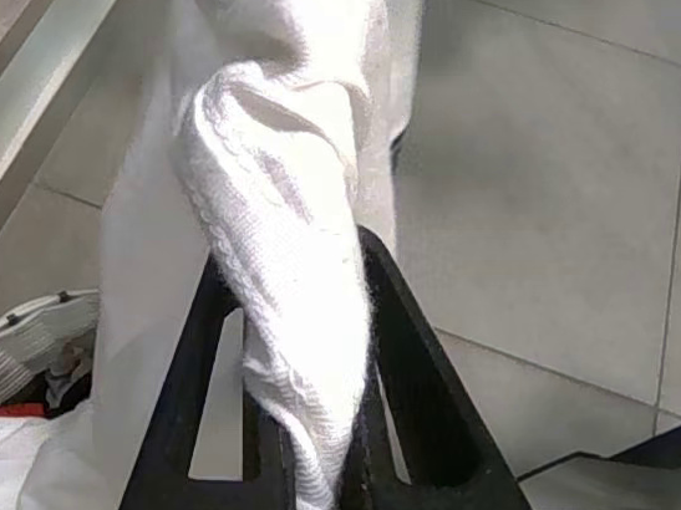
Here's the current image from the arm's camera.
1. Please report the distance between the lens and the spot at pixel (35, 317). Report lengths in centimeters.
58.1 centimeters
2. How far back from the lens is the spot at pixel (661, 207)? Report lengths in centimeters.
121.9 centimeters
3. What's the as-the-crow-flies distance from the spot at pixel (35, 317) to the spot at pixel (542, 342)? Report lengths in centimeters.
68.2 centimeters
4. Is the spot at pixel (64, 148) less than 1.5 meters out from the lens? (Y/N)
Y
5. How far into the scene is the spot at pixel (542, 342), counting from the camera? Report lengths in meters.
1.063 meters
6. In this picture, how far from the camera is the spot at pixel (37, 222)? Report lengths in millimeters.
982 millimeters
